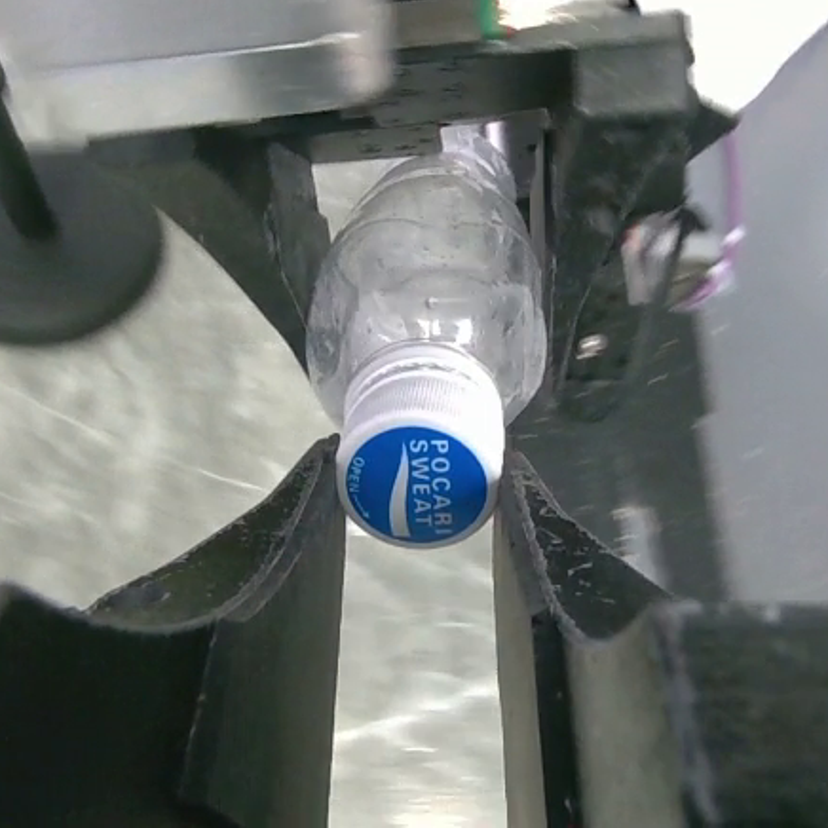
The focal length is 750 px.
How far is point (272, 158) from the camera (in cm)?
17.6
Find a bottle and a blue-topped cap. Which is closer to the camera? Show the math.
Bottle: at (424, 278), depth ~ 16.3 cm
Blue-topped cap: at (414, 485), depth ~ 12.9 cm
Compare the depths: 12.9 < 16.3
Closer to the camera: blue-topped cap
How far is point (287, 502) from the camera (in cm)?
11.0
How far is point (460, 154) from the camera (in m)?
0.205
